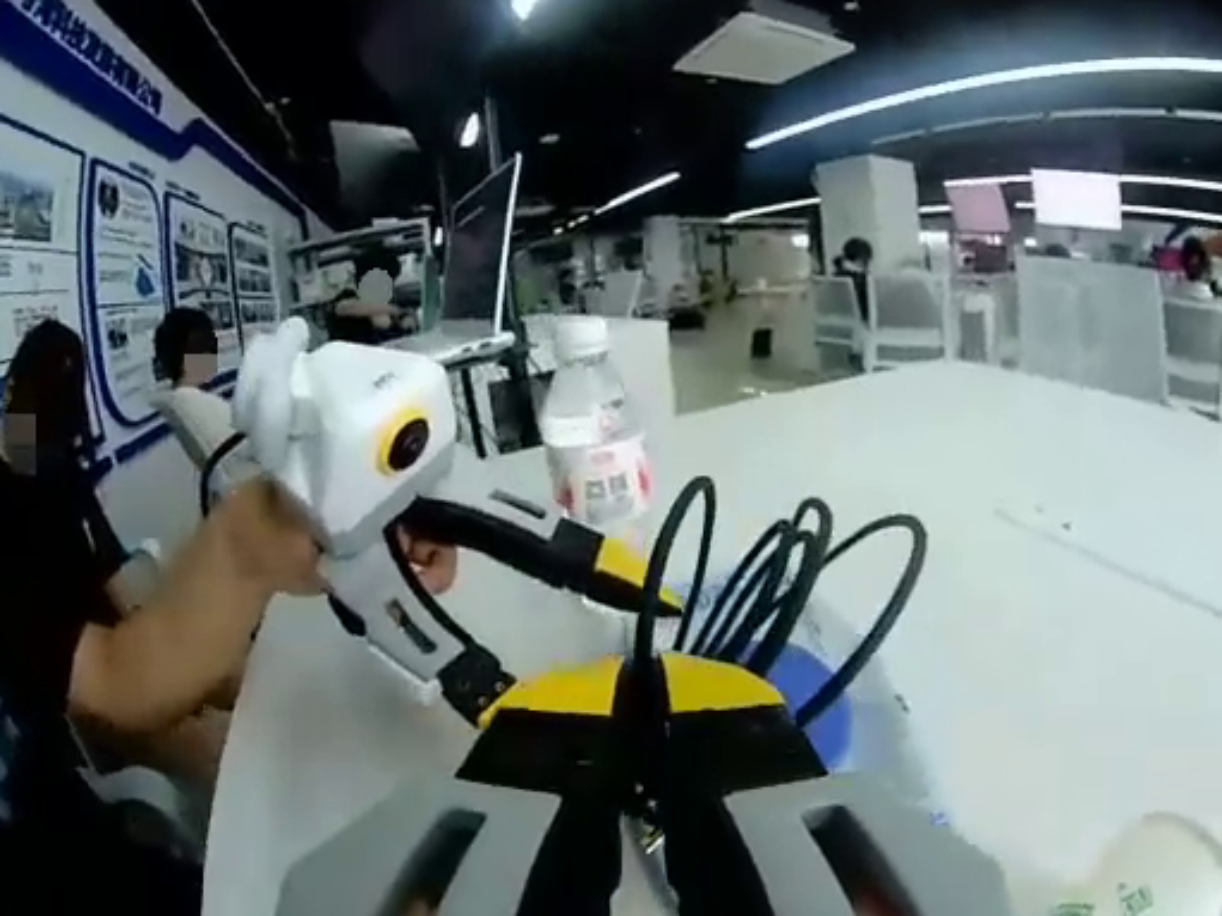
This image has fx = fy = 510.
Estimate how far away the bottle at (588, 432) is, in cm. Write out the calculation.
True size ≈ 5.4 cm
Edges: (543, 443), (636, 422)
Size in the image = √((636 − 543)² + (443 − 422)²) = 95 px
Distance from the camera = focal length × true size / size in the image = 510 × 5.4 / 95 = 29.0 cm
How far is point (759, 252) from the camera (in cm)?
481.9
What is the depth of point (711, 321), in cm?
499.7
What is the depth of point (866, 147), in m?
4.369
